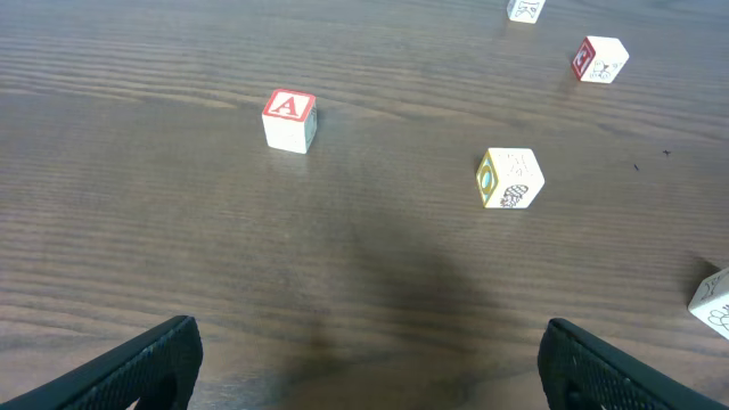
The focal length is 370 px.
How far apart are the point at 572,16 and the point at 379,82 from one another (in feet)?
0.883

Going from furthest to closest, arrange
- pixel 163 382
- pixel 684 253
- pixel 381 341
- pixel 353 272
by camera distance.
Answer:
pixel 684 253 > pixel 353 272 > pixel 381 341 > pixel 163 382

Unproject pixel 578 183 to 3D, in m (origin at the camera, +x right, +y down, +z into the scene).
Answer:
(0.156, -0.016, 0.272)

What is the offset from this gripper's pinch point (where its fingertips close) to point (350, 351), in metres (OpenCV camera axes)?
(-0.008, 0.042, 0.098)

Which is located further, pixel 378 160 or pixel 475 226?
pixel 378 160

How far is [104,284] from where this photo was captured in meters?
0.205

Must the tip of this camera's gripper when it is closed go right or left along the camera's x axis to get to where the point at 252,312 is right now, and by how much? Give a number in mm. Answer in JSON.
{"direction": "left", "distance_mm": 62}

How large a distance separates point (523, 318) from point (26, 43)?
1.501 feet

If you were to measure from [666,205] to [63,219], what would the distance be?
1.339 ft

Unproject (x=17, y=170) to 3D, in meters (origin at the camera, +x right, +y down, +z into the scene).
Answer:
(-0.235, -0.024, 0.246)

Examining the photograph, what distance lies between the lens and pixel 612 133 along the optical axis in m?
0.307

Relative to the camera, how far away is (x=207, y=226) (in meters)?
0.231

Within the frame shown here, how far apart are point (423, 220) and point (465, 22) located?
0.268 meters

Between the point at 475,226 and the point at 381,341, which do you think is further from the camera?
the point at 475,226

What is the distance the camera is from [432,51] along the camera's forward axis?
0.360 metres

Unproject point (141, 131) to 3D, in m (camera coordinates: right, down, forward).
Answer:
(-0.168, -0.055, 0.273)

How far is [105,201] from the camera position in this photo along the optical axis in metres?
0.236

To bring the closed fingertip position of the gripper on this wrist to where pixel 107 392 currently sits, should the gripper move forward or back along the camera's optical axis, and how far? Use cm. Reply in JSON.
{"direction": "back", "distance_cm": 3.2}

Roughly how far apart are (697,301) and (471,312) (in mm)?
135

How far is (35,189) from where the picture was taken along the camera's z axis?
238 millimetres

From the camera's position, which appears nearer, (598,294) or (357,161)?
(598,294)

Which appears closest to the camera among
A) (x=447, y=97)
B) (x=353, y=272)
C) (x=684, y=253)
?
(x=353, y=272)

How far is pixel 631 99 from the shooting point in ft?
1.108

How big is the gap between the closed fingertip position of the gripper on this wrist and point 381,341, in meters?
0.109

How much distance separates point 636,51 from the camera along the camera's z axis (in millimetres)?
387

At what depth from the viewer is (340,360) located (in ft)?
0.624

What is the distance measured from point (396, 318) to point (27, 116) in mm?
308
